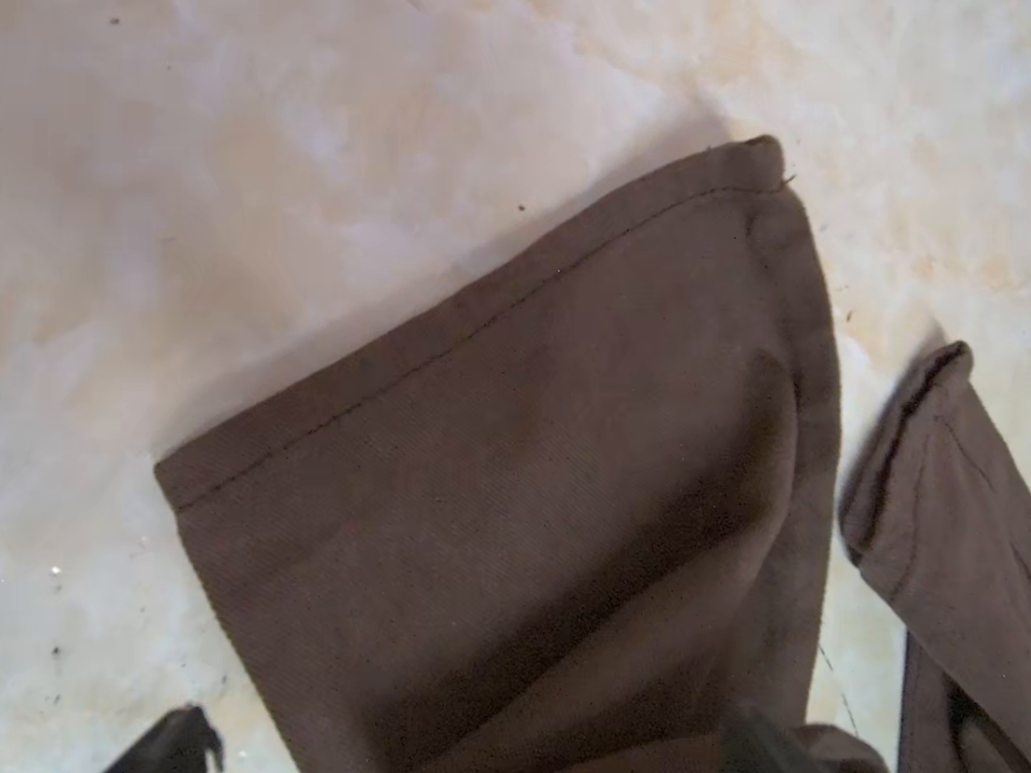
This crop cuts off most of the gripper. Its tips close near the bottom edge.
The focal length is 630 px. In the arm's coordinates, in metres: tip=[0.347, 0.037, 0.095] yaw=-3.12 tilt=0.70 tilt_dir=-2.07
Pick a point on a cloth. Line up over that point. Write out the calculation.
Cloth: at (509, 531)
Going straight down, the gripper lands at: (345, 625)
Gap right in the picture ≈ 0.048 m
Gap up in the picture ≈ 0.022 m
Picture right, in the arm's axes = (cos(yaw), sin(yaw)) = (cos(-3.12), sin(-3.12)) = (-1.000, -0.022)
Picture up, in the arm's axes = (-sin(yaw), cos(yaw)) = (0.022, -1.000)
Move = gap right × picture right + gap up × picture up = 0.048 × (-1.000, -0.022) + 0.022 × (0.022, -1.000) = (-0.048, -0.023) m
New position = tip + move = (0.347, 0.037) + (-0.048, -0.023) = (0.299, 0.014) m
Length of the move = √((-0.048)² + (-0.023)²) = 0.053 m
Lined up already (within 0.02 m)? 0.053 ≥ 0.02, so no
